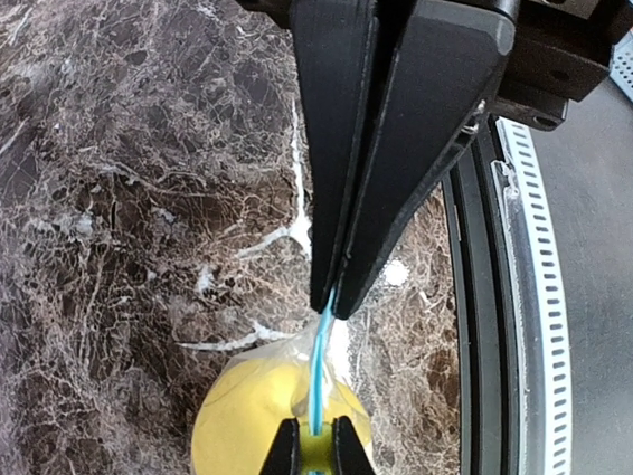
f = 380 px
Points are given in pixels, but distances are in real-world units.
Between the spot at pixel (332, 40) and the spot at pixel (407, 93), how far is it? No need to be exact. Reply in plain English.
The 3D distance between the spot at pixel (407, 93) and the spot at pixel (332, 40) comes to 2 centimetres.
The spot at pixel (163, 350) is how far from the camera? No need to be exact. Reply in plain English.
Seen from the camera, the spot at pixel (163, 350) lies at a depth of 19 centimetres.
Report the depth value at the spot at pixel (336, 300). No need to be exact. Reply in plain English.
Along the camera's viewing axis, the spot at pixel (336, 300) is 10 centimetres out.
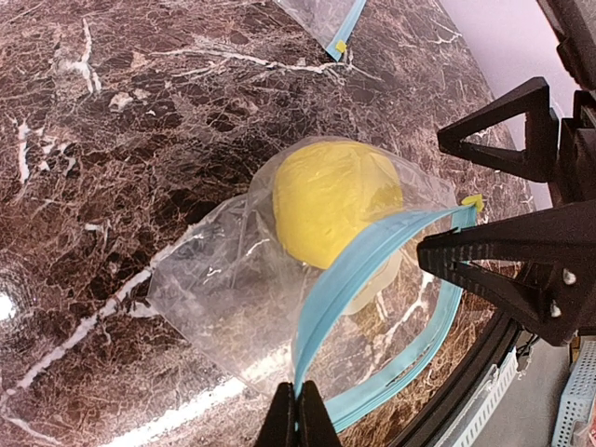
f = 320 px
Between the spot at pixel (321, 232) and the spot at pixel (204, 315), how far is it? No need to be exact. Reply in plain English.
The 3D distance between the spot at pixel (204, 315) and the spot at pixel (321, 232) comes to 9 centimetres.
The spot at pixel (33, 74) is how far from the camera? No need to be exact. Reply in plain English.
Seen from the camera, the spot at pixel (33, 74) lies at a depth of 15 centimetres.
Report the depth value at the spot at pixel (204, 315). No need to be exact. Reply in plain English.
Along the camera's viewing axis, the spot at pixel (204, 315) is 18 centimetres out.
